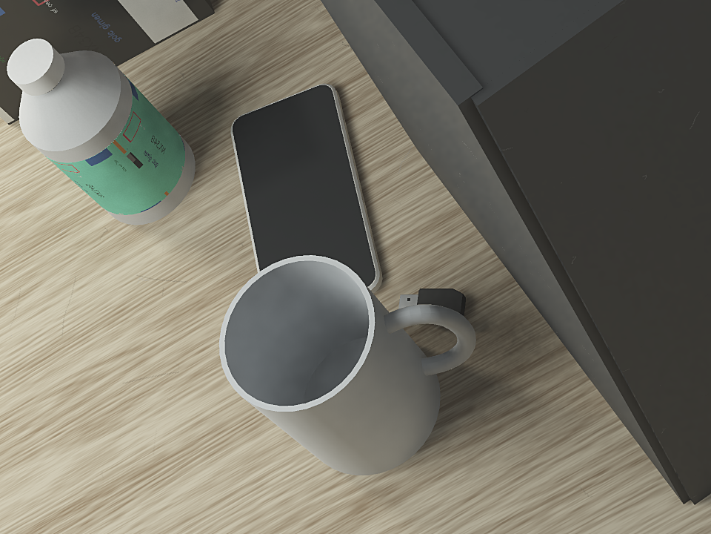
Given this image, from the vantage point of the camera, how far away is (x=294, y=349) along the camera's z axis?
32.49 inches

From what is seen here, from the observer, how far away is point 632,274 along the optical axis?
1.711 ft

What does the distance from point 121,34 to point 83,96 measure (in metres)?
0.145

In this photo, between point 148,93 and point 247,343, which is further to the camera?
point 148,93

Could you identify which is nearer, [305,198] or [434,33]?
[434,33]

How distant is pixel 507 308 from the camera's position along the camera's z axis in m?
0.831

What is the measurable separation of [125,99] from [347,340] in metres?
0.194

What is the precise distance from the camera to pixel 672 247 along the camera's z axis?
20.55 inches

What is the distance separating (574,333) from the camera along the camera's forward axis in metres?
0.628

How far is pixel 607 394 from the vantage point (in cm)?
71.8

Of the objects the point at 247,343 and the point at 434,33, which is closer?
the point at 434,33

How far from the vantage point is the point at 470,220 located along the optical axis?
2.822 ft

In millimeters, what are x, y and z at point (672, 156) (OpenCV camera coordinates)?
(103, -36, 474)

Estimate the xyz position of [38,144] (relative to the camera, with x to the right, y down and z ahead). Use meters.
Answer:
(-0.186, -0.072, 0.864)

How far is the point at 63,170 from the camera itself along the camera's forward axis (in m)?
0.891

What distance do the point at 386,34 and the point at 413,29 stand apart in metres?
0.059

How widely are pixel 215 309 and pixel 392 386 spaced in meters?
0.180

